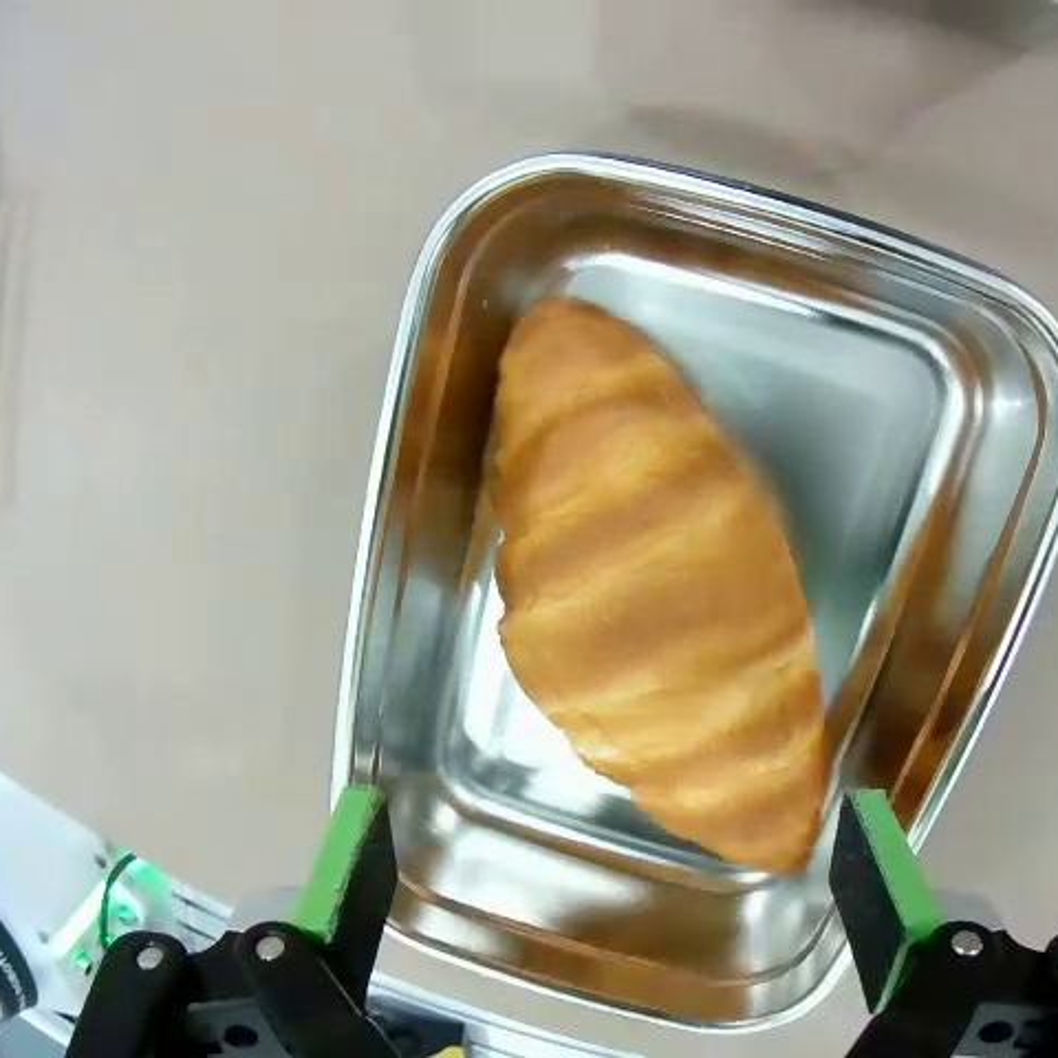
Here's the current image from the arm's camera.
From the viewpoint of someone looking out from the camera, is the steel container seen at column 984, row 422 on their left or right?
right

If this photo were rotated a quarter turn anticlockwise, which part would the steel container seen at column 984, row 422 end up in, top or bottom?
top

